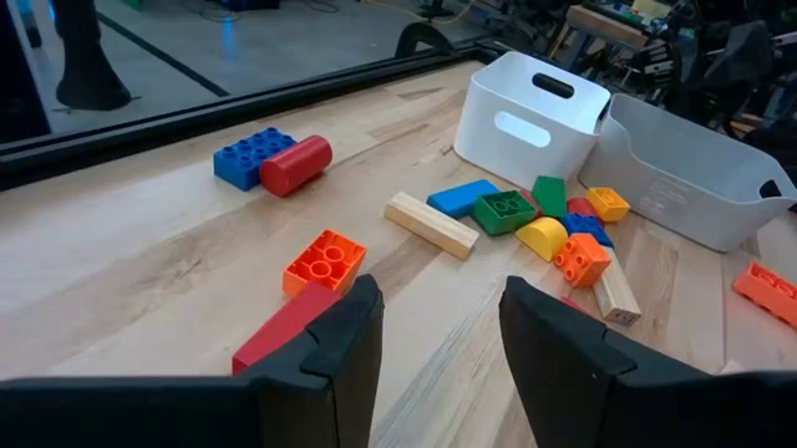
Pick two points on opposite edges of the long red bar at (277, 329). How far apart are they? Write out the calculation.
Real size ~ 6.3 cm
Opposite edges: (232, 367), (328, 288)
Size in pixels = sqrt((328 - 232)**2 + (367 - 288)**2) = 124 px
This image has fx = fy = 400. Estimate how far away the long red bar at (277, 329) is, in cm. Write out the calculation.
Depth = focal length * real size / size in pixels = 400 * 6.3 / 124 = 20.3 cm
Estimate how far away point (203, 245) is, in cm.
26.7
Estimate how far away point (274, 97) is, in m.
0.409
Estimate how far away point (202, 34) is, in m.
2.780
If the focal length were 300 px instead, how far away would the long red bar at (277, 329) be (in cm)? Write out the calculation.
Depth = focal length * real size / size in pixels = 300 * 6.3 / 124 = 15.2 cm
